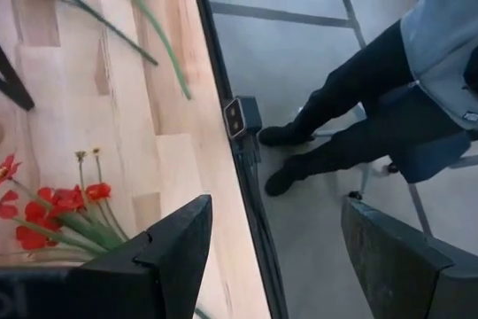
Question: What's the fingertip-to-target distance if the target is the green stem located at [175, 61]? Reply in plain English.
Answer: The green stem located at [175, 61] is 34.4cm away.

Question: What lateral offset do the fingertips have to make up to be aligned with the orange flower located at [6, 171]? Reply in plain English.
Answer: Should be 21.9cm to the left.

Question: How much more forward travel do the fingers need to be level with the orange flower located at [6, 171]? Reply in plain English.
Answer: 12.4cm.

